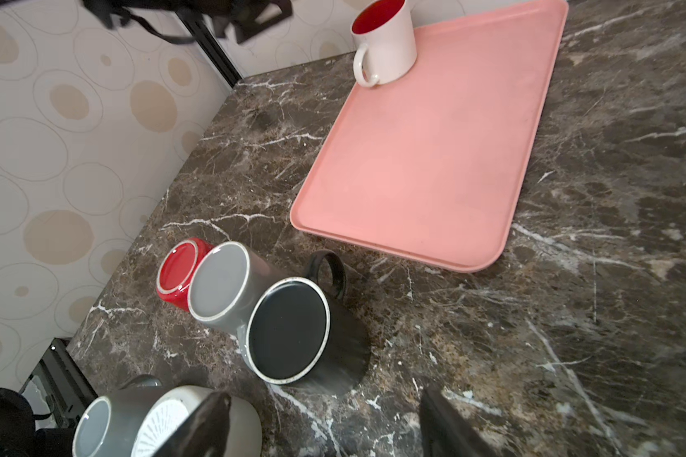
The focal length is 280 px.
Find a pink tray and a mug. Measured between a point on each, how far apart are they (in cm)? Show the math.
Pink tray: pixel (412, 186), depth ~ 33.9 cm
Mug: pixel (382, 29), depth ~ 37.9 cm
Gap in the image plane ~ 21.1 cm
Depth gap = 37.9 - 33.9 = 4.0 cm
Straight-line distance = sqrt(gap in the image plane**2 + depth gap**2) = sqrt(21.1**2 + 4.0**2) = 21.5 cm
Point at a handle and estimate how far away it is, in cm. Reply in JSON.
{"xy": [363, 47], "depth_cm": 39.9}
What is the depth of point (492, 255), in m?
0.26
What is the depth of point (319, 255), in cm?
26.1
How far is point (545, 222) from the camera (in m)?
0.26
